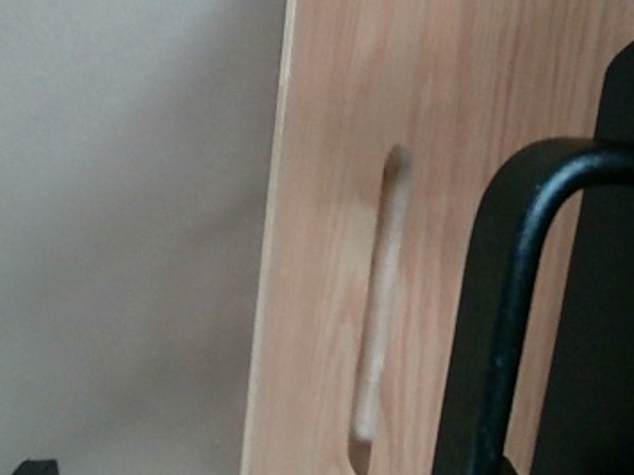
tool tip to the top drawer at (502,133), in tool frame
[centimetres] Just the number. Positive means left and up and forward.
-6.1, 7.0, 2.5

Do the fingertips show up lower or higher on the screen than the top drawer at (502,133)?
lower

